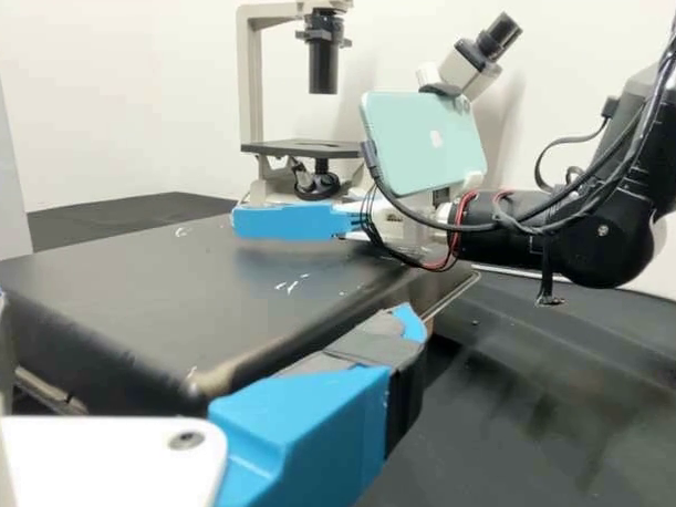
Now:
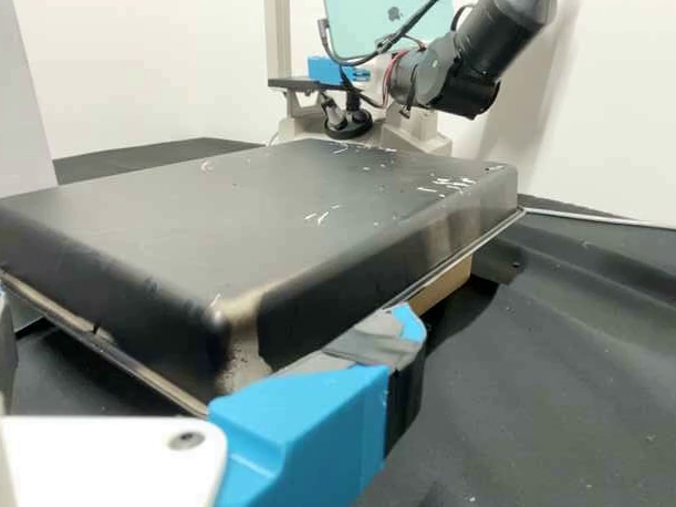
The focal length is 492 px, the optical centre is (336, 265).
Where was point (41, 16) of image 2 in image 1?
[18, 78]
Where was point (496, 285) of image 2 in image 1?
[456, 345]
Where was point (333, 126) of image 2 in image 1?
[303, 189]
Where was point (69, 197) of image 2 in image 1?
[46, 266]
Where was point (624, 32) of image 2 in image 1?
[565, 112]
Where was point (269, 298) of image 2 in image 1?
[242, 369]
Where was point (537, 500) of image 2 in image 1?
out of view
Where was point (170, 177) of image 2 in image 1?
[146, 244]
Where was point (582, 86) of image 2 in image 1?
[530, 158]
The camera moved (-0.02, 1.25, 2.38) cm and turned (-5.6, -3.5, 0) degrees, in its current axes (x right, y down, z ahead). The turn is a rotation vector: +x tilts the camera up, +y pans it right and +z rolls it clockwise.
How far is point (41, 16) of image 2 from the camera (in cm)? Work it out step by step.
In image 1: (18, 78)
Lens distortion: too large to triangulate
Depth by eye ~ 96.5 cm
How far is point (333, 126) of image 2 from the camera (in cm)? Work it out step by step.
In image 1: (303, 189)
Lens distortion: small
With the camera's turn undone = (303, 189) rotated by (5.6, 3.5, 0) degrees = (333, 139)
Shift in y = 139 - 126 = 13 px
Pixels from centre = 139 - 265 = -126 px
Depth = (focal length * move down - pixels from centre * move ahead) / shift = (492 * 1.25 - (-126) * 2.38) / 13 = (615 - (-299.88)) / 13 = 914.88 / 13 = 70.4 cm
